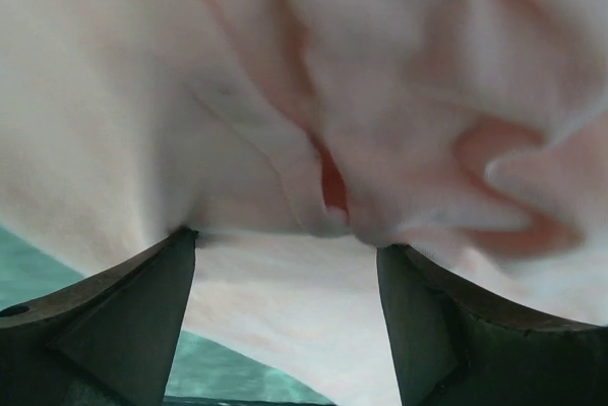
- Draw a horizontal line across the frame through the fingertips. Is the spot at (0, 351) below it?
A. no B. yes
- B.
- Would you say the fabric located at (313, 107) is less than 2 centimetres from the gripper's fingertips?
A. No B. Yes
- A.
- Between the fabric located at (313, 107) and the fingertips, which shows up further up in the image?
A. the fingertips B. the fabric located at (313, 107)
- B.
